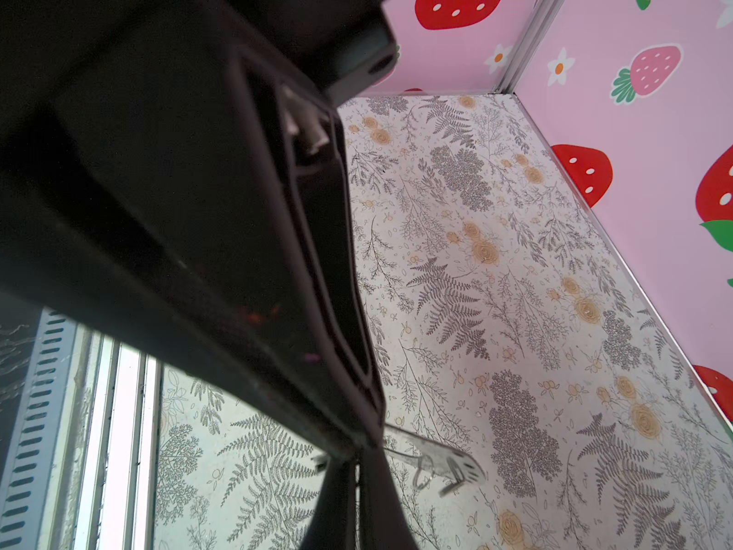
<question>Which is nearer to the camera, would you say: the point at x=332, y=436 or the point at x=383, y=134?</question>
<answer>the point at x=332, y=436</answer>
<question>Distance of the point at x=668, y=311 from the lens?</question>
<answer>51.2 cm</answer>
<question>In this image, is the point at x=91, y=432 over 54 cm away from the camera? Answer yes or no.</question>
<answer>no</answer>
<question>What is the distance between the camera and the point at x=468, y=288?</question>
<answer>47.0 cm</answer>
<question>Estimate the distance from the camera to the point at x=679, y=336.</question>
<answer>50.3 cm</answer>
<question>Measure the straight-line distance from the point at x=332, y=436 to the point at x=679, y=336.</question>
<answer>66.6 cm</answer>
